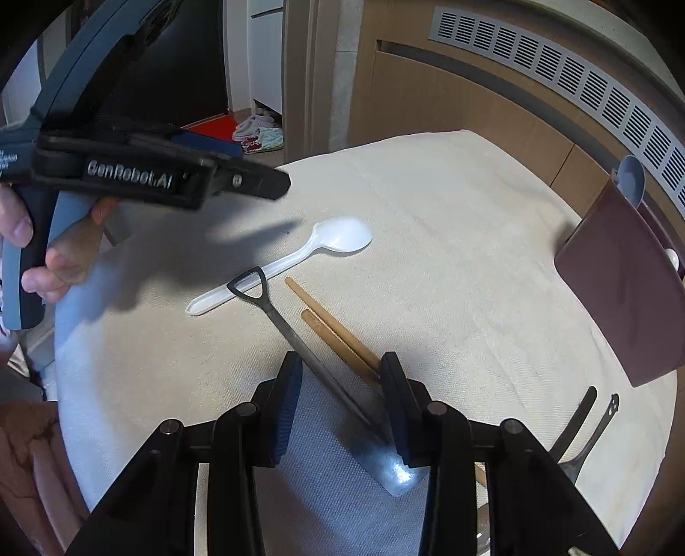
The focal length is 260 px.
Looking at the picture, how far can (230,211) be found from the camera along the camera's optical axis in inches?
7.47

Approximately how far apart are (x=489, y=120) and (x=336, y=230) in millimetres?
362

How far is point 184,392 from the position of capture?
0.376 ft

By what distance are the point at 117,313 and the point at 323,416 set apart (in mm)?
153

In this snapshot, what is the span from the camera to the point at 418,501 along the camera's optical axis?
0.095 metres

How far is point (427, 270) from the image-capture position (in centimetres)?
17.0

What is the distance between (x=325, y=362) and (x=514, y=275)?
6.23 inches

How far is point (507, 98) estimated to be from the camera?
0.863 ft

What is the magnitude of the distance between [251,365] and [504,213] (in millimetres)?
254

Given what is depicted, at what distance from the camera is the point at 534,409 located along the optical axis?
12.0cm

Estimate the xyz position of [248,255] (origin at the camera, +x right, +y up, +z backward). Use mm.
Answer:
(-61, 23, -166)

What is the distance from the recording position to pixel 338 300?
0.153m

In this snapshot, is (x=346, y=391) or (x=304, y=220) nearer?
(x=346, y=391)

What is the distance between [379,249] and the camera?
6.94 inches

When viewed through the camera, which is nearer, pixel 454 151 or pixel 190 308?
pixel 190 308

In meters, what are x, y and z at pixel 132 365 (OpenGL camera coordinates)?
(-0.125, -0.045, -0.117)

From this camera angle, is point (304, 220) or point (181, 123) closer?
point (304, 220)

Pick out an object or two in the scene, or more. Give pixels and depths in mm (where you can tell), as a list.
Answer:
- dark metal spatula [300,342]: 137 mm
- cloth-covered table [450,223]: 198 mm
- blue spoon [632,180]
